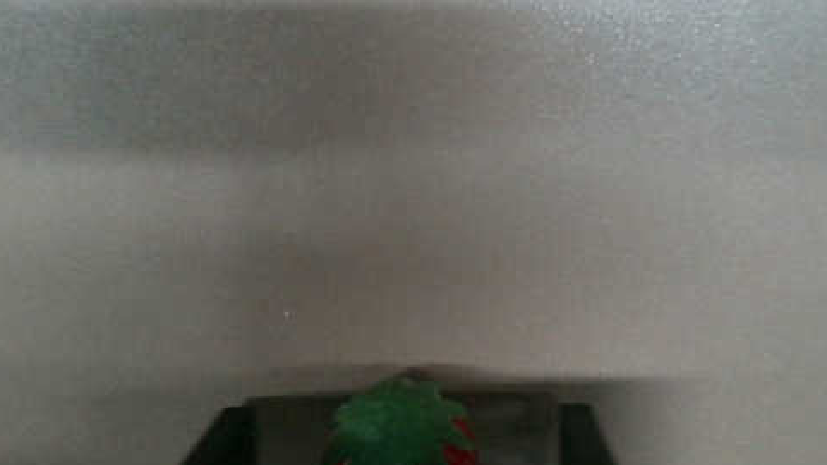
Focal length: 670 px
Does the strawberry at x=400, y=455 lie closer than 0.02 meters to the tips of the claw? no
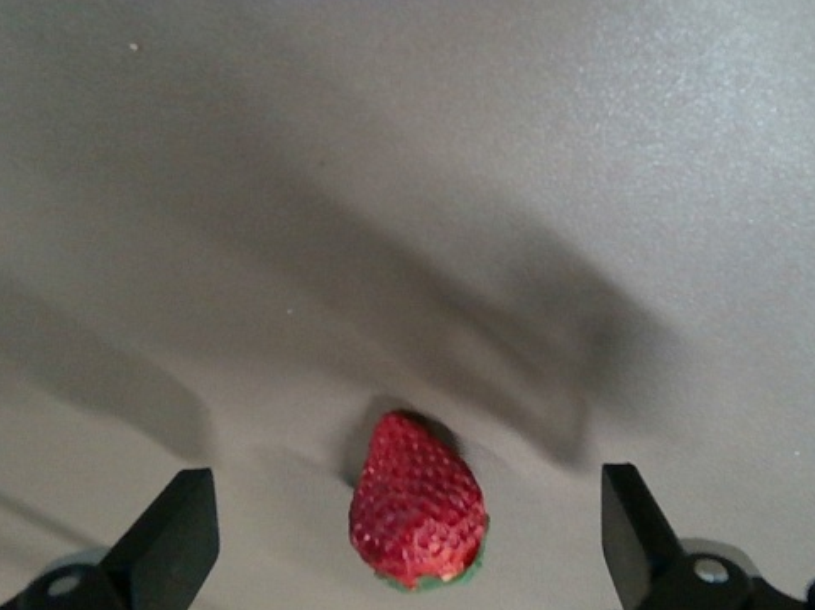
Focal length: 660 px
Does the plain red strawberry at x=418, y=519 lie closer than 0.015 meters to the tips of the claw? no
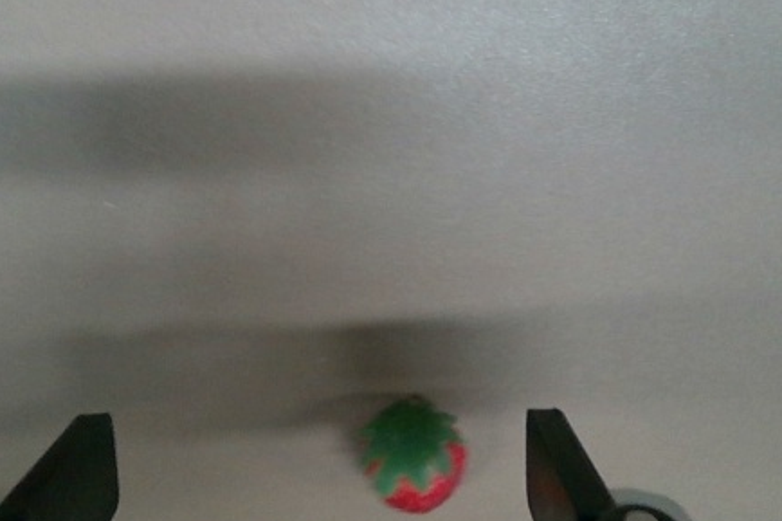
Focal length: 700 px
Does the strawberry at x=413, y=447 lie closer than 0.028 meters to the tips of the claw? no
